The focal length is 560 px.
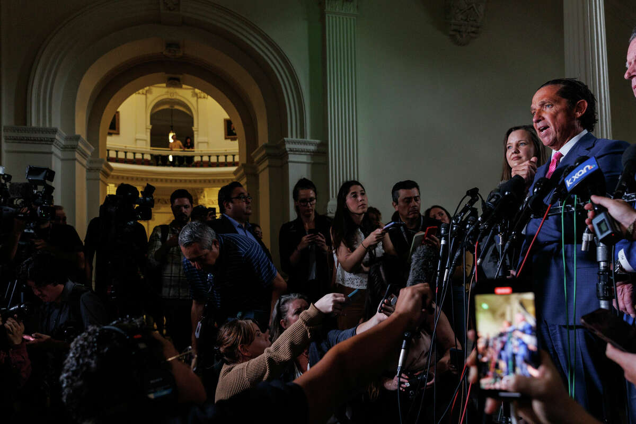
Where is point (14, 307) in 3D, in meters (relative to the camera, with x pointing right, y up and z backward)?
(-1.66, -0.52, -3.07)

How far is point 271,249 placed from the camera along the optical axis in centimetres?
715

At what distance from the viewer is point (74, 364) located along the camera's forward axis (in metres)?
1.21

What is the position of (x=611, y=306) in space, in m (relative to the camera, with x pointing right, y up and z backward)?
(0.88, -0.28, -1.69)

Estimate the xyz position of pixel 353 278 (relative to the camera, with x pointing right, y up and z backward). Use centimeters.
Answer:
(24, -45, -379)

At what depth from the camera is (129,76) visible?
28.1 feet

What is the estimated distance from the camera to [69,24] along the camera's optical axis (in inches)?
261

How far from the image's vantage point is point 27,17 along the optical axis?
21.5 ft

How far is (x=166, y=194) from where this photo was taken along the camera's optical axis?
18.2 metres

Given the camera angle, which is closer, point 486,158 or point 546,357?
point 546,357

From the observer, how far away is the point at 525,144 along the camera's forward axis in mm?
2873

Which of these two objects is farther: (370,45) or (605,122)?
(370,45)

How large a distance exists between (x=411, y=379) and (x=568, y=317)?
0.80m

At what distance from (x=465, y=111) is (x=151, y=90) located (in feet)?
47.7

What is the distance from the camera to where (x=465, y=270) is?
203 centimetres

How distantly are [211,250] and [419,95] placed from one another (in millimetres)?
5172

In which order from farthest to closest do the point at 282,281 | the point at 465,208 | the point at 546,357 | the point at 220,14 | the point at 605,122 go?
the point at 220,14, the point at 605,122, the point at 282,281, the point at 465,208, the point at 546,357

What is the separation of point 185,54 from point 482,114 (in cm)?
426

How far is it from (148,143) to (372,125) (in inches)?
523

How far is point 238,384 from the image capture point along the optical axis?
78.7 inches

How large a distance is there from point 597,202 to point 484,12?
703 centimetres

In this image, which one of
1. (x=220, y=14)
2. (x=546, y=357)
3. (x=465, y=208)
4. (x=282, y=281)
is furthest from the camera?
(x=220, y=14)
